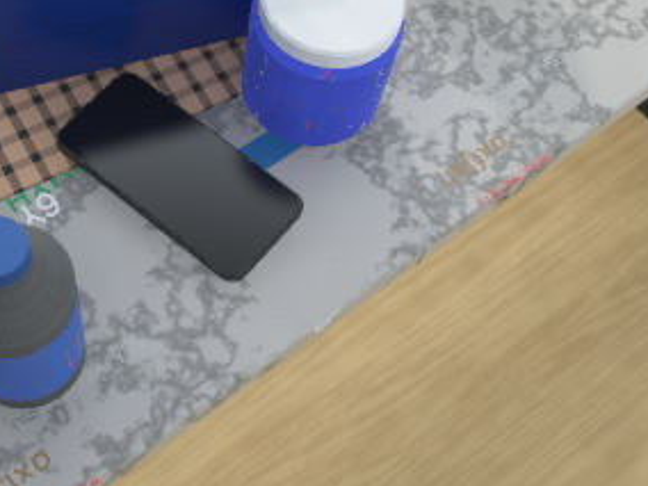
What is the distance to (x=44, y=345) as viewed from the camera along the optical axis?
499mm

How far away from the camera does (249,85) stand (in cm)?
64.5

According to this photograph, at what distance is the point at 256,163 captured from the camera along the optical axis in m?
0.658

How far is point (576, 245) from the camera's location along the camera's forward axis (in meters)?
1.720

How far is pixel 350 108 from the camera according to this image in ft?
2.063

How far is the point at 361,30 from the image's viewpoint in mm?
589

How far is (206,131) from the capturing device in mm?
651

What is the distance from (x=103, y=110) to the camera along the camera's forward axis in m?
0.646

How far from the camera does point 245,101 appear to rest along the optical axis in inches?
26.19
